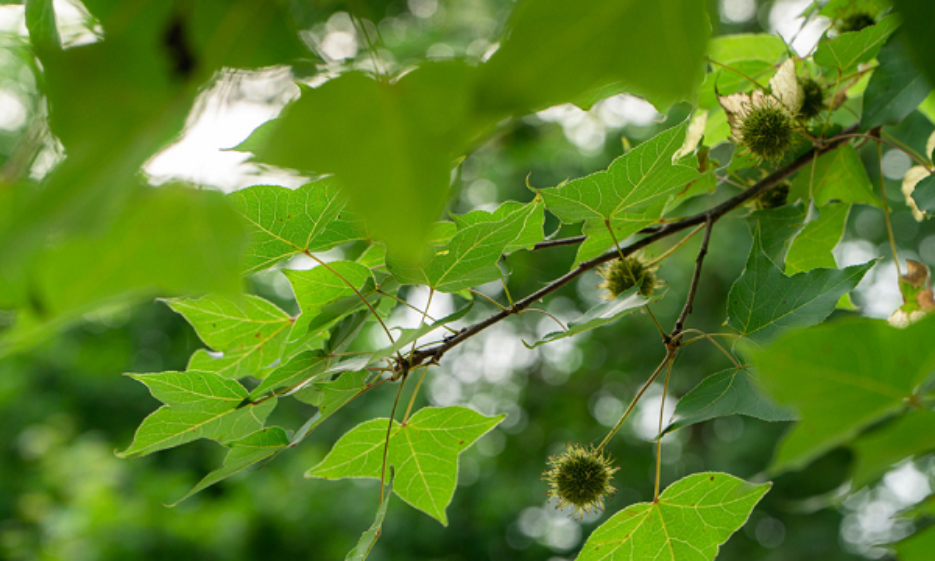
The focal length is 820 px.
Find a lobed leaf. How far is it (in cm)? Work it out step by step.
Location: (412, 454)
Opposite edges: (306, 472), (502, 419)
Size in the image = sqrt((502 - 306)^2 + (472 - 419)^2) = 203 px
Real size: about 8.5 cm
Depth = focal length * real size / size in the image = 820 * 8.5 / 203 = 34.3 cm
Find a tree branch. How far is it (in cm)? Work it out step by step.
Location: (633, 248)
Opposite edges: (405, 366), (851, 130)
Size in the image = sqrt((851 - 405)^2 + (366 - 130)^2) = 505 px
Real size: about 20.6 cm
Depth = focal length * real size / size in the image = 820 * 20.6 / 505 = 33.4 cm
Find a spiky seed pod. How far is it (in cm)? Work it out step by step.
Location: (580, 479)
Opposite edges: (561, 454), (602, 508)
Size in the image = sqrt((602 - 561)^2 + (508 - 454)^2) = 68 px
Real size: about 3.1 cm
Depth = focal length * real size / size in the image = 820 * 3.1 / 68 = 37.4 cm
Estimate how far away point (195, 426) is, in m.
0.312
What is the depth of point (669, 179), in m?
0.291
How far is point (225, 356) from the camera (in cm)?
35.8
